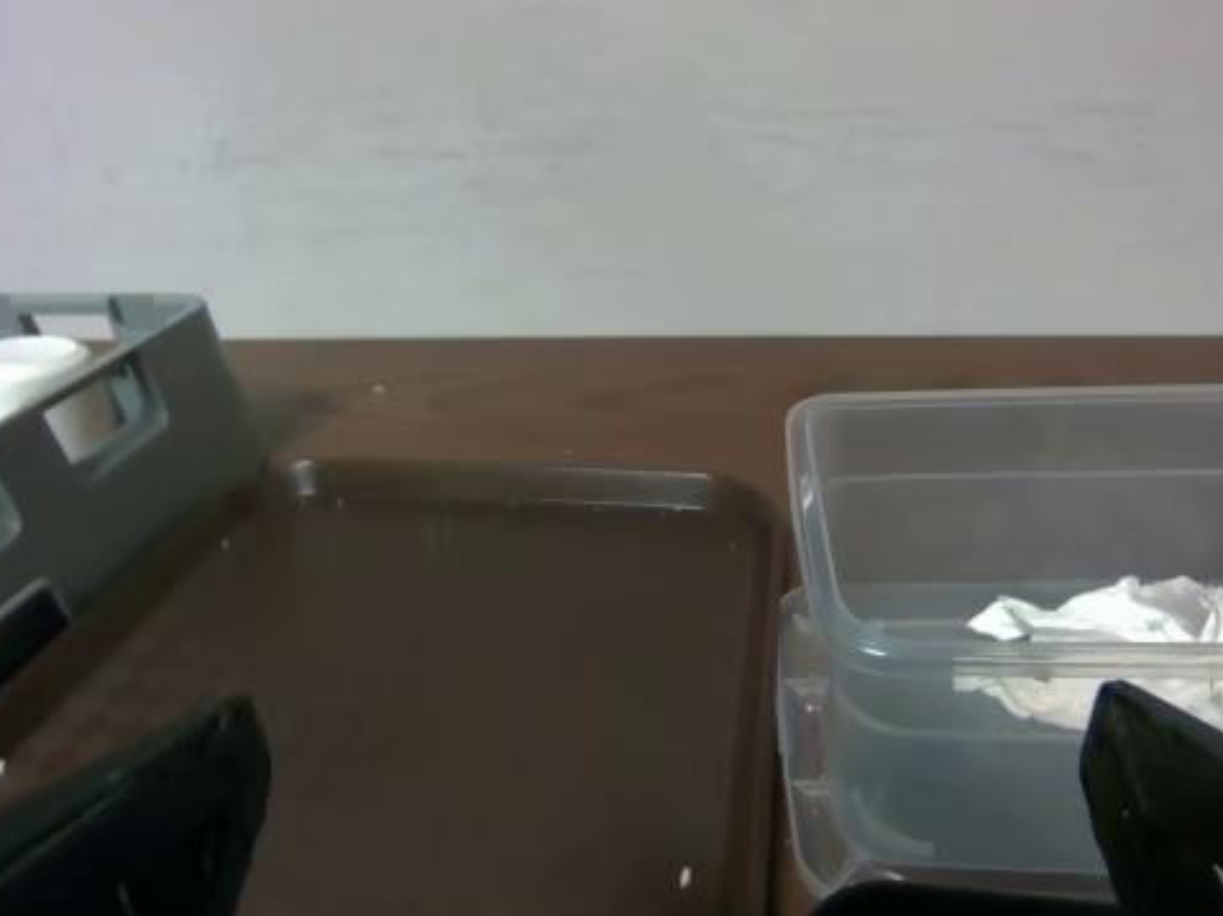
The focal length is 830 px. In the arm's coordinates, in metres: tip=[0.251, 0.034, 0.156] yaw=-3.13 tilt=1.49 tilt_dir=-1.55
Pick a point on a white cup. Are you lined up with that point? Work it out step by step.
White cup: pixel (3, 369)
Going straight down, the gripper lands: below the picture
Error right in the picture ≈ -0.300 m
Error up in the picture ≈ 0.274 m
Picture right, in the arm's axes = (cos(yaw), sin(yaw)) = (cos(-3.13), sin(-3.13)) = (-1.000, -0.012)
Picture up, in the arm's axes = (-sin(yaw), cos(yaw)) = (0.012, -1.000)
Move = error right * picture right + error up * picture up = -0.300 * (-1.000, -0.012) + 0.274 * (0.012, -1.000) = (0.303, -0.270) m
Goal = tip + move = (0.251, 0.034) + (0.303, -0.270) = (0.554, -0.236) m
Length of the move = sqrt(0.303^2 + (-0.270)^2) = 0.406 m
Lined up (within 0.02 m)? 0.406 >= 0.02, so no
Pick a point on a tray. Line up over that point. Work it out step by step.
Tray: pixel (487, 628)
Going straight down, the gripper lands: below the picture
Error right in the picture ≈ -0.087 m
Error up in the picture ≈ 0.208 m
Picture right, in the arm's axes = (cos(yaw), sin(yaw)) = (cos(-3.13), sin(-3.13)) = (-1.000, -0.012)
Picture up, in the arm's axes = (-sin(yaw), cos(yaw)) = (0.012, -1.000)
Move = error right * picture right + error up * picture up = -0.087 * (-1.000, -0.012) + 0.208 * (0.012, -1.000) = (0.089, -0.207) m
Goal = tip + move = (0.251, 0.034) + (0.089, -0.207) = (0.340, -0.173) m
Length of the move = sqrt(0.089^2 + (-0.207)^2) = 0.225 m
Lined up before moving (within 0.02 m)? 0.225 >= 0.02, so no
